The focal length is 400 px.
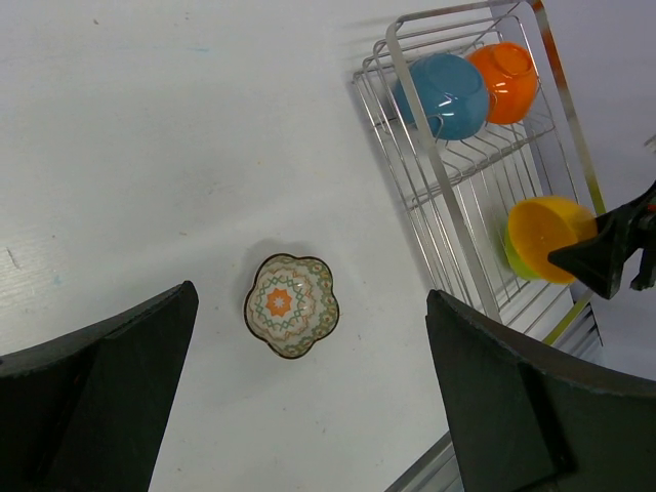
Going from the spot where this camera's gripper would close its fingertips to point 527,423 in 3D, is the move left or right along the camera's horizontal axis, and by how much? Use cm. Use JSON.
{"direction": "right", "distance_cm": 4.3}

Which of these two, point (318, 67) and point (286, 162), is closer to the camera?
point (286, 162)

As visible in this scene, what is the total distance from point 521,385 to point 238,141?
371mm

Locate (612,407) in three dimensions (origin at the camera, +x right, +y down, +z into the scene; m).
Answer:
(0.037, 0.021, 0.052)

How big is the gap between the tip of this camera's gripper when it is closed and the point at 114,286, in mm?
249

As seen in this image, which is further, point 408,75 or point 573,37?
point 573,37

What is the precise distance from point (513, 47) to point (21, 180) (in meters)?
0.55

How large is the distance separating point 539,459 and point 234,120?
0.39m

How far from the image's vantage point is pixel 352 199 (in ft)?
1.54

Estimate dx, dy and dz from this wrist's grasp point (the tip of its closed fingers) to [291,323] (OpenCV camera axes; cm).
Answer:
(-2.9, 5.8, 25.7)

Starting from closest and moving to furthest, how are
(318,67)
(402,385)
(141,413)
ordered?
(141,413), (318,67), (402,385)

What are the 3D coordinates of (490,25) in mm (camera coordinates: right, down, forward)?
(254, -347, 615)

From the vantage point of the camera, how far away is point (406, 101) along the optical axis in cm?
45.0

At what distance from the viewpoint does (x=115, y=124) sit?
1.116 ft

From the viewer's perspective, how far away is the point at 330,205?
1.485 feet

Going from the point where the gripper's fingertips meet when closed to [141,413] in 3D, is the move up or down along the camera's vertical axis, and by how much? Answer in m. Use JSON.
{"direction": "down", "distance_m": 0.027}

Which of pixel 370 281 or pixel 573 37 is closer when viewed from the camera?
pixel 370 281

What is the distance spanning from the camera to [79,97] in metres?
0.33

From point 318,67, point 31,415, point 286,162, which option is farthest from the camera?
point 318,67

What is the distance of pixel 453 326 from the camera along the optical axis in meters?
0.12

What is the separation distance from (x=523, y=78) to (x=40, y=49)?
51.1 centimetres

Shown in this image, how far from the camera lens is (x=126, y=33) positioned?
35.0cm

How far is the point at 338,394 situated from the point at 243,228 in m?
0.21

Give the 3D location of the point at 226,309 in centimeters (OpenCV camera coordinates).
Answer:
(-9.5, 5.7, 38.0)

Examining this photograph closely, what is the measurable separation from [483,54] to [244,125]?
1.059ft

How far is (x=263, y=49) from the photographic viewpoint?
42.2cm

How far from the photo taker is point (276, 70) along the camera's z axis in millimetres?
428
